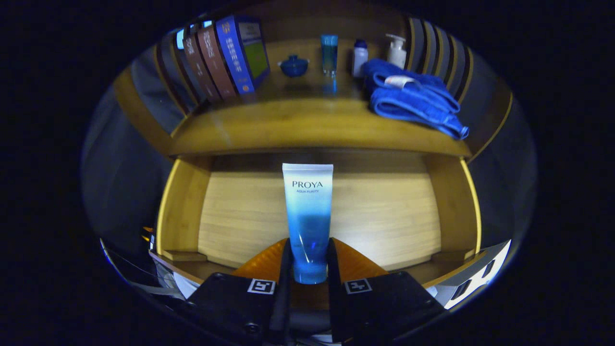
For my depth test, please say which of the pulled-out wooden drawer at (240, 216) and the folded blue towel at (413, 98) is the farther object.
pulled-out wooden drawer
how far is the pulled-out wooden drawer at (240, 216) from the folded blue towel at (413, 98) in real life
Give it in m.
0.373
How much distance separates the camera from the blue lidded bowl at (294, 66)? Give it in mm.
257
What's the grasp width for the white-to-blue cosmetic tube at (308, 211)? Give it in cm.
3.6
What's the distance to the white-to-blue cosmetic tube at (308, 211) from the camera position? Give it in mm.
128
